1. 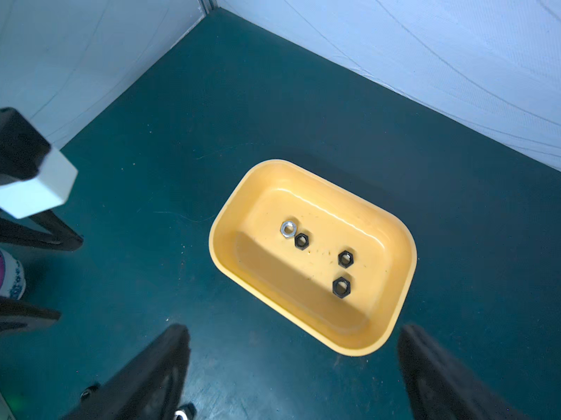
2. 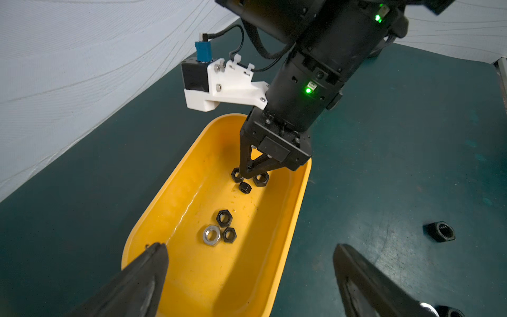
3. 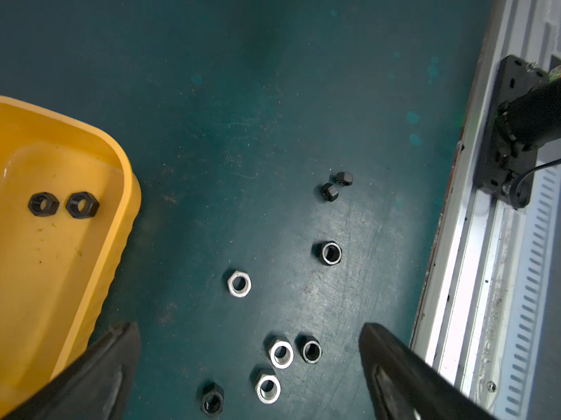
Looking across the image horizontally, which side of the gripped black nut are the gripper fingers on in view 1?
left

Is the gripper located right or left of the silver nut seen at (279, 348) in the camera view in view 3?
left

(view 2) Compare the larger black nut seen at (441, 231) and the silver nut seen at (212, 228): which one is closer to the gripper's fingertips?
silver nut

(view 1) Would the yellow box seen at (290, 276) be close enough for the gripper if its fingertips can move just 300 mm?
Yes

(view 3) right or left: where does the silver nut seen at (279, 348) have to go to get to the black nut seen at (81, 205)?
left

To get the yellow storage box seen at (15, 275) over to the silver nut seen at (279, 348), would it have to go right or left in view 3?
right

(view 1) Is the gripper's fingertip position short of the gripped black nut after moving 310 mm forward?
No

